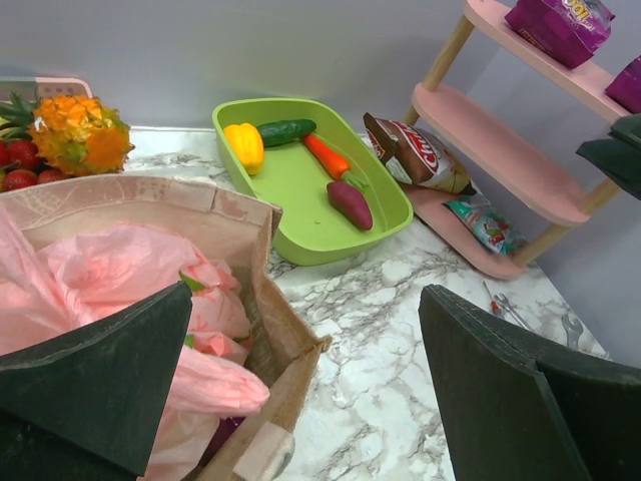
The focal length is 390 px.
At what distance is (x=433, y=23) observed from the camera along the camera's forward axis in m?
0.78

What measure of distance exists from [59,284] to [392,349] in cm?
49.1

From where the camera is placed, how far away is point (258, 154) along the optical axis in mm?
686

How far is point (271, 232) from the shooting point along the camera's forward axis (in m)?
0.36

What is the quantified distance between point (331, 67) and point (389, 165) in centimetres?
23.1

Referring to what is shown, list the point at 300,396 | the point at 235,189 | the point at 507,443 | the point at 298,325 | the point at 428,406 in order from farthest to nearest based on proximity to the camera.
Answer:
the point at 235,189 > the point at 428,406 > the point at 298,325 > the point at 300,396 > the point at 507,443

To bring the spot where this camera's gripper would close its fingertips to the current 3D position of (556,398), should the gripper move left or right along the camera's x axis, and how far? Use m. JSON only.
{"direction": "right", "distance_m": 0.040}

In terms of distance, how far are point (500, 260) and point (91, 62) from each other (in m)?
0.80

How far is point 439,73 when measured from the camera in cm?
74.2

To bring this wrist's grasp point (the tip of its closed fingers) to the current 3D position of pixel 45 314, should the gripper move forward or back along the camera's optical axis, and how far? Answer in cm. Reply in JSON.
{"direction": "forward", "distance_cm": 5.0}

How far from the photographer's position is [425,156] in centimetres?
71.4

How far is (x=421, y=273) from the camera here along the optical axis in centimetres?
72.9

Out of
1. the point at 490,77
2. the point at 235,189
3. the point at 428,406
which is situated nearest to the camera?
the point at 428,406

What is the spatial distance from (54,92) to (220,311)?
1.641 feet

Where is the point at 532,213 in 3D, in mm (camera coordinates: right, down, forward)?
(468, -70, 871)

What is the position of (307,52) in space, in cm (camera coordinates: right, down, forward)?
(-2.8, -35.8, 72.4)

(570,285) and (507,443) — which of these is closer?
(507,443)

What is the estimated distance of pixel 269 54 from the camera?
2.290ft

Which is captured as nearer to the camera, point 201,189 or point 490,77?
point 201,189

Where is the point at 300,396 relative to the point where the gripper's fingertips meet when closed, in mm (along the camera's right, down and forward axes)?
(-9, 87, 125)

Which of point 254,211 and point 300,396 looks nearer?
point 300,396

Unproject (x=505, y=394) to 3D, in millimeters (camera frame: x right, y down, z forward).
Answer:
(34, 28, 73)

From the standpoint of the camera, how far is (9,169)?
1.603 ft

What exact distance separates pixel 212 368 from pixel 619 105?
25.54 inches

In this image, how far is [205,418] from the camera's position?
0.28m

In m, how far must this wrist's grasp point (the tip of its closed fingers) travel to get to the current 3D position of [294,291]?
0.46

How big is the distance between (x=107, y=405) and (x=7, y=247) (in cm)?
13.1
